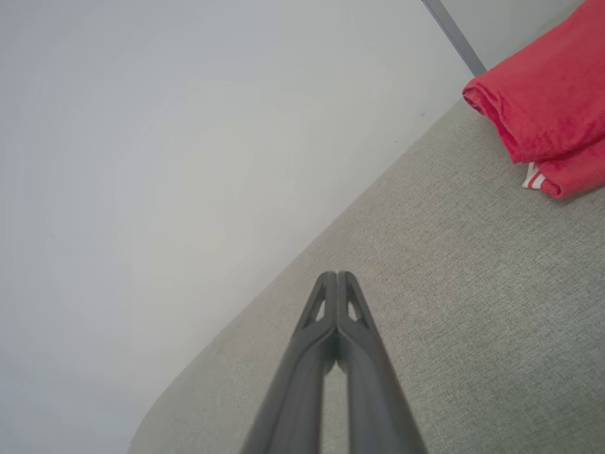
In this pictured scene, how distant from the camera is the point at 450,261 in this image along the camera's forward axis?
0.21 metres

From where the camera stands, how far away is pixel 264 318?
41.0cm

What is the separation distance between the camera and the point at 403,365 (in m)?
0.20

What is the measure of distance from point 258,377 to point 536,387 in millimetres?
260

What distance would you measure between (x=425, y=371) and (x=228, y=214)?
441mm

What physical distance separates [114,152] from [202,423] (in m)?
0.40

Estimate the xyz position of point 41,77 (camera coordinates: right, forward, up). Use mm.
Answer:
(-350, 438, 201)

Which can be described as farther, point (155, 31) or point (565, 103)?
point (155, 31)

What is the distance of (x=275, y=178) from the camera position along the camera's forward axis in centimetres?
53.6

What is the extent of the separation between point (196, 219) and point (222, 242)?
61 mm

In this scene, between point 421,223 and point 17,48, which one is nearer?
point 421,223

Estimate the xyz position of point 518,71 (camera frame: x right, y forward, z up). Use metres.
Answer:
(0.156, 0.208, 0.113)

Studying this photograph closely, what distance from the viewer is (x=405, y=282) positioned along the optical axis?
235mm

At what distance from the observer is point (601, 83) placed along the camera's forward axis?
15.9cm

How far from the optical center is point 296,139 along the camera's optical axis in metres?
0.51

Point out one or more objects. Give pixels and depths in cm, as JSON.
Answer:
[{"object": "garment", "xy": [593, 88], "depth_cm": 16.2}]

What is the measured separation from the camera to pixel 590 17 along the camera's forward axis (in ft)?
0.62

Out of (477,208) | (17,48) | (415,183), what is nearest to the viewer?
(477,208)
